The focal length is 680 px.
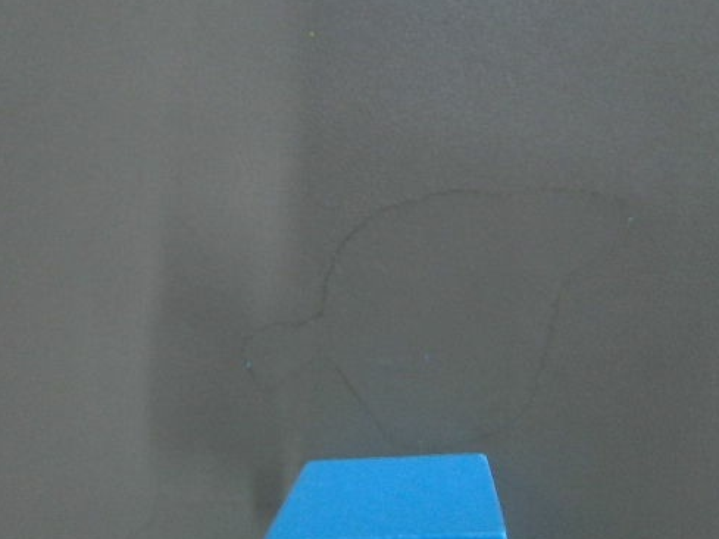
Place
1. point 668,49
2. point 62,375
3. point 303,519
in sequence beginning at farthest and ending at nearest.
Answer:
1. point 62,375
2. point 668,49
3. point 303,519

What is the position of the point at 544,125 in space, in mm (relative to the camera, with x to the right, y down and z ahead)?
(49, -38, 176)

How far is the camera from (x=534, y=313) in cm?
17.9

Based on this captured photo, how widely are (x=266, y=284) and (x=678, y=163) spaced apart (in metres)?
0.11

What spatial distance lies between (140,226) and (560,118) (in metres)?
0.12

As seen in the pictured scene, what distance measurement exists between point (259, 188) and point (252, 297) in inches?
1.16

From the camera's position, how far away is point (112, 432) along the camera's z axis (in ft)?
0.63

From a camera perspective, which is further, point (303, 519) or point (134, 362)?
point (134, 362)

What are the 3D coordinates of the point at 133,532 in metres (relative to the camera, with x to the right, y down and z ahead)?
(-0.062, 0.073, 0.193)

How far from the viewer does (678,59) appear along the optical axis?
0.562ft

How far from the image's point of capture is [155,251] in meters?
0.19

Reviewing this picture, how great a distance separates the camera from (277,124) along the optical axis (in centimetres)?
18.3

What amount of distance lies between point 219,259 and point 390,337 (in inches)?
2.00

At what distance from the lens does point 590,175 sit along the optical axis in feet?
0.57

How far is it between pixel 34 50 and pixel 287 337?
105 mm

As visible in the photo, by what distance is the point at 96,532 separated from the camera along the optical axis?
0.19 metres

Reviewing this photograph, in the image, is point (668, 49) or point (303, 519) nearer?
point (303, 519)

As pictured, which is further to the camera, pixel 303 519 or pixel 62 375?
pixel 62 375

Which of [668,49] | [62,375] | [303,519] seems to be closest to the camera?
[303,519]

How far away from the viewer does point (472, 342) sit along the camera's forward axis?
181 mm

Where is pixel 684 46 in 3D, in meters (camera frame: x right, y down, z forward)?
(0.085, -0.058, 0.171)

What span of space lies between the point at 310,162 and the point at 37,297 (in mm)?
85

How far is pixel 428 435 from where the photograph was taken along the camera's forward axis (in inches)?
7.22
